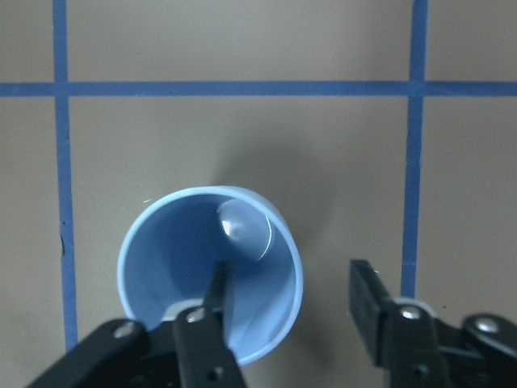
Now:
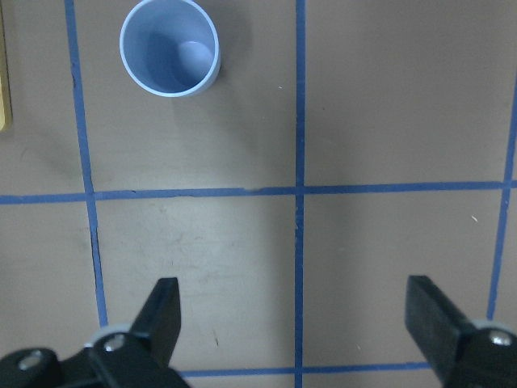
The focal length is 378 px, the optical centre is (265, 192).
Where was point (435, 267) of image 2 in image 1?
out of view
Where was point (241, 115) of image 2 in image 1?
[312, 312]
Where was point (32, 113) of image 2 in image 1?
[2, 290]
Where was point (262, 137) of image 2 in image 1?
[345, 346]
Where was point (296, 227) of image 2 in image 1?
out of view
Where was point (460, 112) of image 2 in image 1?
out of view
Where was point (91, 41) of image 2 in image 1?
[94, 194]
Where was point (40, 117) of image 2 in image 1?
[13, 296]
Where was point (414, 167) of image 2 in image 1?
out of view
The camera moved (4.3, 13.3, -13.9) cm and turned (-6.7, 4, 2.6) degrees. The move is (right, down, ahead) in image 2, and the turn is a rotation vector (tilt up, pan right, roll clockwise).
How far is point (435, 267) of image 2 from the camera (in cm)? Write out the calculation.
Same point in image 1: out of view, so can't triangulate
Estimated depth: about 45.2 cm
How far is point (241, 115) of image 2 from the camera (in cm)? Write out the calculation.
Same point in image 1: (312, 312)
Lens distortion: small
Without the rotation = (312, 312) rotated by (6.7, -4, -2.6) degrees = (289, 263)
Disparity in y = 263 - 115 = 148 px
Pixels from centre = 263 - 192 = 71 px
Depth = (focal length * move down - pixels from centre * move ahead) / disparity = (378 * 13.3 - 71 * (-13.9)) / 148 = (5027.4 - (-986.9)) / 148 = 6014.3 / 148 = 40.6 cm
